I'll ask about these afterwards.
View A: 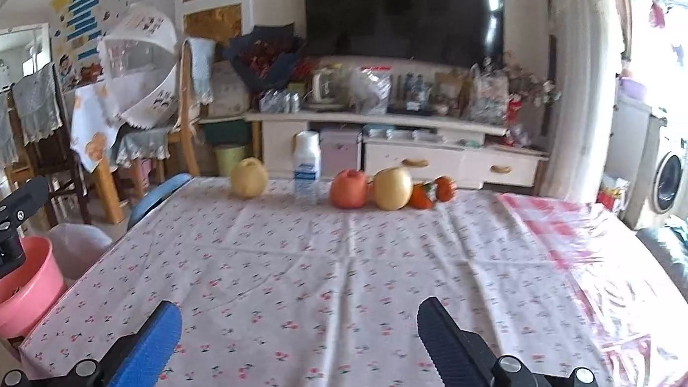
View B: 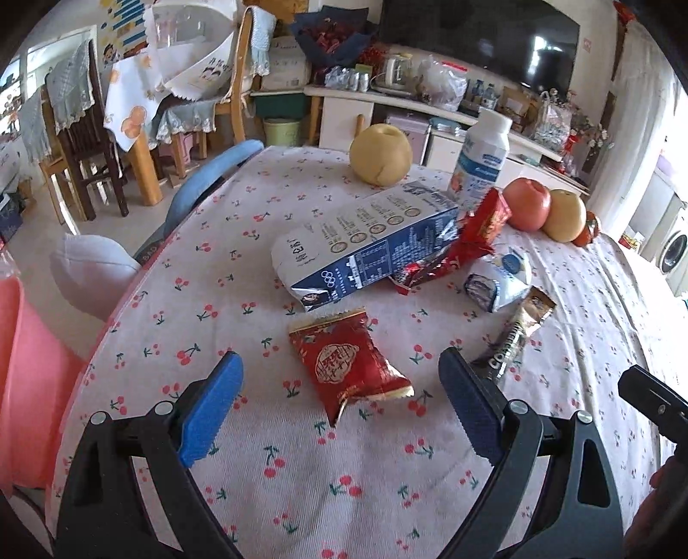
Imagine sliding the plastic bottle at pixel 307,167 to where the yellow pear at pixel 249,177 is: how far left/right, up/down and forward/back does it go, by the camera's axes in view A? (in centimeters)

left 11.5, down 1.3, forward 3.9

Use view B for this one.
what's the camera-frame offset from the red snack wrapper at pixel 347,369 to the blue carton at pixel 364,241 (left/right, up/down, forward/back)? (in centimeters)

right 1.2, up 6.9, forward 3.7

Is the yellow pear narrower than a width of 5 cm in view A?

no

